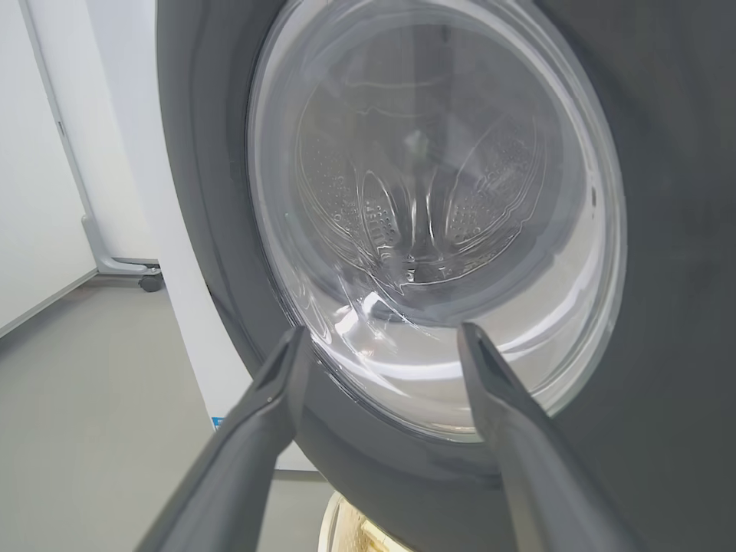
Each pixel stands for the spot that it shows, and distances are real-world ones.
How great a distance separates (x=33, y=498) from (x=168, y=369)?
1.026 ft

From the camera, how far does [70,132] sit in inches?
36.87

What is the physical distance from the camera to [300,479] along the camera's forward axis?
59.0cm

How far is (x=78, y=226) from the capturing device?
1.00 metres

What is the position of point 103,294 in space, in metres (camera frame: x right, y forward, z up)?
(-0.792, 1.126, -0.054)

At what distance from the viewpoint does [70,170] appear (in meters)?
0.97

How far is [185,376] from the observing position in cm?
79.6

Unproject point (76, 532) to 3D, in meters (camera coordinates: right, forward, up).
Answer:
(-0.416, 0.506, -0.365)

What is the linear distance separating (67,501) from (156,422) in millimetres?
171

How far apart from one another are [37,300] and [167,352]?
356mm

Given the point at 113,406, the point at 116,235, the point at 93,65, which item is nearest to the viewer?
the point at 113,406

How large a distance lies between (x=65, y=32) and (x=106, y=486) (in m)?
0.95

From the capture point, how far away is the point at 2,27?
0.77 meters

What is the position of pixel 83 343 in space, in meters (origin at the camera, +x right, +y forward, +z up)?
(-0.686, 0.898, -0.164)

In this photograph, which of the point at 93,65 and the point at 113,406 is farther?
the point at 93,65

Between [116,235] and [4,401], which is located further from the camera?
[116,235]

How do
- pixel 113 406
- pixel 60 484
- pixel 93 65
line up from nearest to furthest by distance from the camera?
pixel 60 484, pixel 113 406, pixel 93 65

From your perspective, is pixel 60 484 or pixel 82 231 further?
pixel 82 231

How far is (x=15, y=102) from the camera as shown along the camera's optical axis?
0.82m

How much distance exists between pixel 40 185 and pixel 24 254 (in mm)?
170

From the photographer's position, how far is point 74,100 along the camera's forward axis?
0.90 metres

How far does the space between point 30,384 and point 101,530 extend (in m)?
0.44

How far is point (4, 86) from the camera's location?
790mm
